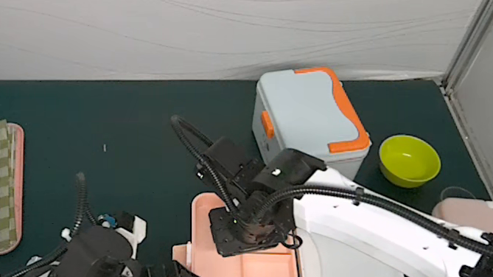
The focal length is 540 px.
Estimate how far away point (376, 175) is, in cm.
107.5
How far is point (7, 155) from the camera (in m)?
1.10
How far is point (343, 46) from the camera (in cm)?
120.0
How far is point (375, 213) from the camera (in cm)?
53.9
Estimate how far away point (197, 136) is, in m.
0.77
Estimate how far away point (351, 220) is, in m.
0.54
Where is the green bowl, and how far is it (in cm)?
(406, 160), 108.6 cm
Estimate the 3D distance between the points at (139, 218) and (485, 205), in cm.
55.3
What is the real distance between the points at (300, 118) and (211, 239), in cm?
32.4
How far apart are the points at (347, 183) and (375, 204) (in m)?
0.04
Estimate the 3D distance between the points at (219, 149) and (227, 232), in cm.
14.1
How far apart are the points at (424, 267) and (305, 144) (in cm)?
45.1
